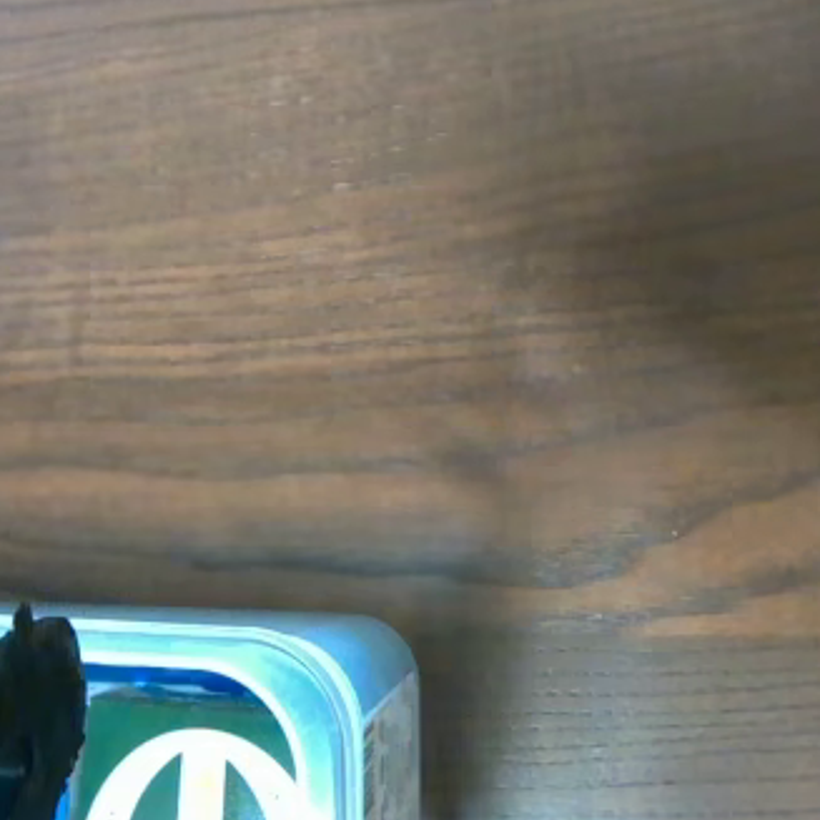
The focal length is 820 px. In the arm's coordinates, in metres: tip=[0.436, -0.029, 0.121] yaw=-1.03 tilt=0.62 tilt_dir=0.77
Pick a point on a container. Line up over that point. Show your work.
Container: pixel (249, 751)
Spot straight below the gripper: (565, 602)
Error right in the picture: about -0.063 m
Error up in the picture: about -0.027 m
Picture right, in the arm's axes = (cos(yaw), sin(yaw)) = (cos(-1.03), sin(-1.03)) = (0.515, -0.857)
Picture up, in the arm's axes = (-sin(yaw), cos(yaw)) = (0.857, 0.515)
Move = error right * picture right + error up * picture up = -0.063 * (0.515, -0.857) + (-0.027) * (0.857, 0.515) = (-0.056, 0.040) m
New position = tip + move = (0.436, -0.029) + (-0.056, 0.040) = (0.380, 0.011) m
Length of the move = sqrt((-0.056)^2 + 0.040^2) = 0.069 m
Lined up already (within 0.02 m)? 0.069 >= 0.02, so no
